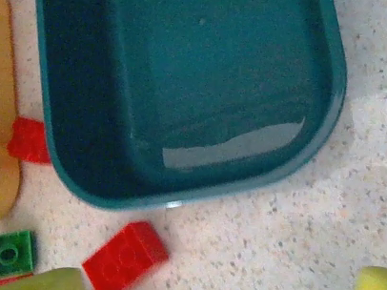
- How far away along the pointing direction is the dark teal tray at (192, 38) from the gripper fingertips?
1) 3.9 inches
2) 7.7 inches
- 2) 7.7 inches
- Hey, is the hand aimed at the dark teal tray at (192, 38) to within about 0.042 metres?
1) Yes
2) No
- 1) Yes
